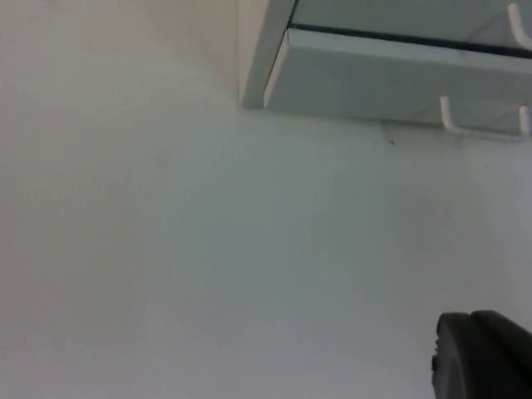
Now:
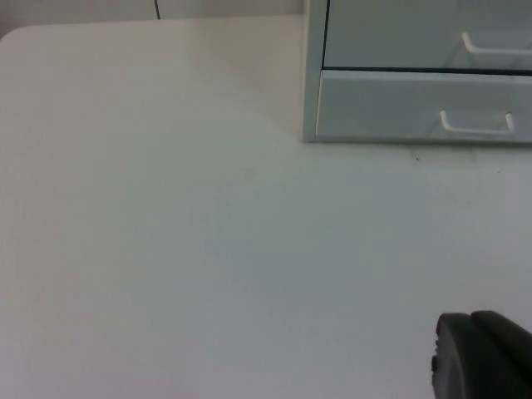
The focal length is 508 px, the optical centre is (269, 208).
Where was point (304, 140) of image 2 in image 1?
[245, 105]
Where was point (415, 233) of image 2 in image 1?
[384, 268]
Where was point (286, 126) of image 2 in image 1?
[220, 76]
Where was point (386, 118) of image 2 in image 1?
[366, 95]
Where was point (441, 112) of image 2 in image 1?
[442, 99]
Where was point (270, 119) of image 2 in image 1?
[196, 59]
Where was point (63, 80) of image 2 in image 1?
out of view
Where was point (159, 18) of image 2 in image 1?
out of view
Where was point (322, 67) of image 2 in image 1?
[290, 24]
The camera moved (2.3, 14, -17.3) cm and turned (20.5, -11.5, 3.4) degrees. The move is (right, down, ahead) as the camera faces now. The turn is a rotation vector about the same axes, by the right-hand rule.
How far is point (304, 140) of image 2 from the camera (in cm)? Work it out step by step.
In image 1: (245, 105)
Lens distortion: small
Without the rotation = (245, 105) rotated by (-20.5, 11.5, -3.4) degrees = (348, 288)
Parallax in y = 288 - 140 = 148 px
Pixels from centre = 288 - 208 = 80 px
Depth = (focal length · move down - pixels from centre · move ahead) / parallax = (508 · 14 - 80 · (-17.3)) / 148 = (7112 - (-1384)) / 148 = 8496 / 148 = 57.4 cm
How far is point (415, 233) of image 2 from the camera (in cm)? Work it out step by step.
In image 1: (384, 268)
Lens distortion: small
Without the rotation = (384, 268) rotated by (-20.5, 11.5, -3.4) degrees = (531, 471)
Parallax in y = 471 - 233 = 238 px
Pixels from centre = 471 - 208 = 263 px
Depth = (focal length · move down - pixels from centre · move ahead) / parallax = (508 · 14 - 263 · (-17.3)) / 238 = (7112 - (-4549.9)) / 238 = 11661.9 / 238 = 49.0 cm
